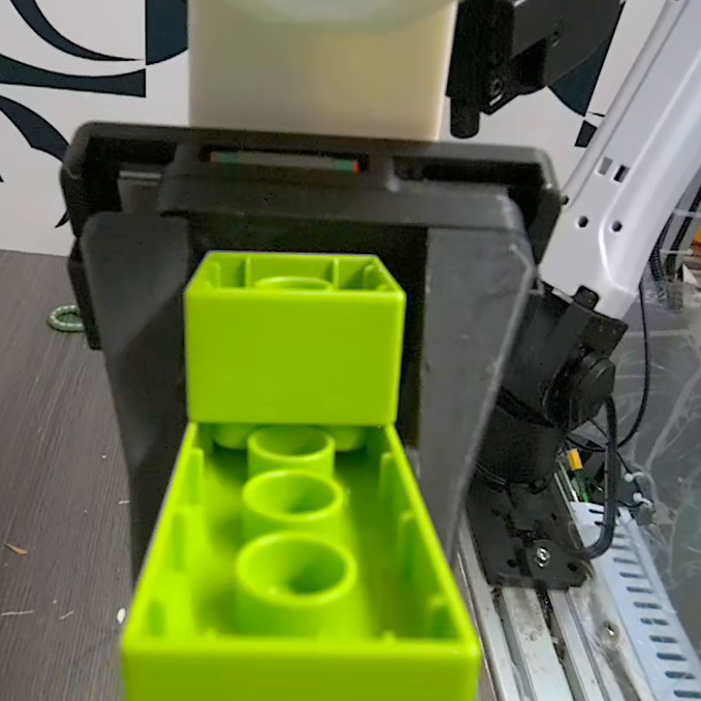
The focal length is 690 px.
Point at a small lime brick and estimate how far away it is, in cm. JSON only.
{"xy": [293, 340], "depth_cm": 9.0}
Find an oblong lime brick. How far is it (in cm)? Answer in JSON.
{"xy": [295, 618], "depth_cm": 6.8}
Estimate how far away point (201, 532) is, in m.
0.085
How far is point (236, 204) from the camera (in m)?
0.127
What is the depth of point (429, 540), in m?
0.072
